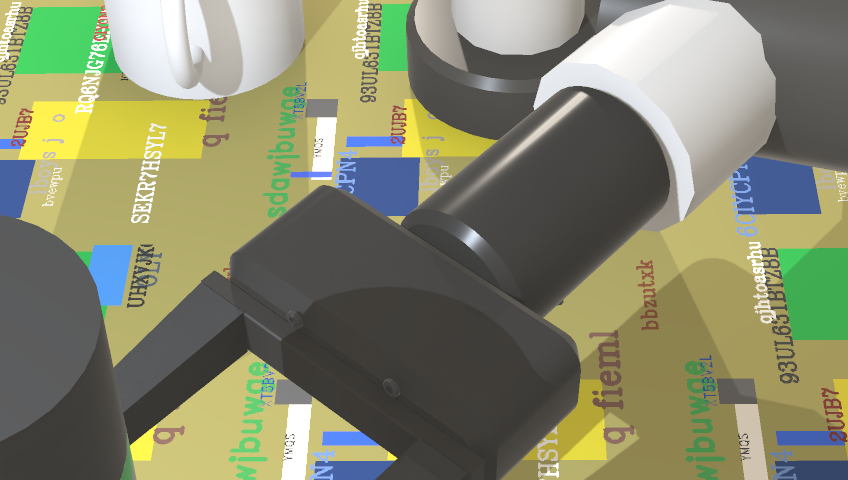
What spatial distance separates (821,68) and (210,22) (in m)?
0.347

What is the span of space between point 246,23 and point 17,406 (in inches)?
19.67

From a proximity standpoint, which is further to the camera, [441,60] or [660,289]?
[441,60]

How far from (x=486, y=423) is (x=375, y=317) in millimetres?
43

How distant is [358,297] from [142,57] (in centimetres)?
37.8

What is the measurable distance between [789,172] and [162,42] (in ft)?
0.923

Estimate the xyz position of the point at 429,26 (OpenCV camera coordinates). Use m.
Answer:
(0.002, -0.095, 0.807)

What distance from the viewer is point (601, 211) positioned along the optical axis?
500 millimetres

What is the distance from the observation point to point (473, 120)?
2.608 feet

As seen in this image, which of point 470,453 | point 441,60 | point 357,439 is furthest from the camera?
point 441,60

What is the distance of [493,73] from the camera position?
78.2cm

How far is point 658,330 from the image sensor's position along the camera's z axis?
71.9cm

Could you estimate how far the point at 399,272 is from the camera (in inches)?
18.91

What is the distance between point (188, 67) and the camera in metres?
0.774

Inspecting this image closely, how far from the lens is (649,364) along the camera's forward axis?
70.6 centimetres

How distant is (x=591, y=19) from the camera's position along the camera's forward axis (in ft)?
2.648

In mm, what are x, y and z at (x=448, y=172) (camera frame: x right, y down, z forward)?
(11, -29, 789)

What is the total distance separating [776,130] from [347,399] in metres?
0.165

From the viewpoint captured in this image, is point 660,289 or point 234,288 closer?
point 234,288

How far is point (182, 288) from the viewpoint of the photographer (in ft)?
2.438

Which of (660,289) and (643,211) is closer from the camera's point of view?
(643,211)

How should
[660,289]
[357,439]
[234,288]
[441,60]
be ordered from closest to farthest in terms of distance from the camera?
[234,288] → [357,439] → [660,289] → [441,60]

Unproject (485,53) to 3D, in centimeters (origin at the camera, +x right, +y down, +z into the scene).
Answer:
(2.7, -8.1, 79.2)
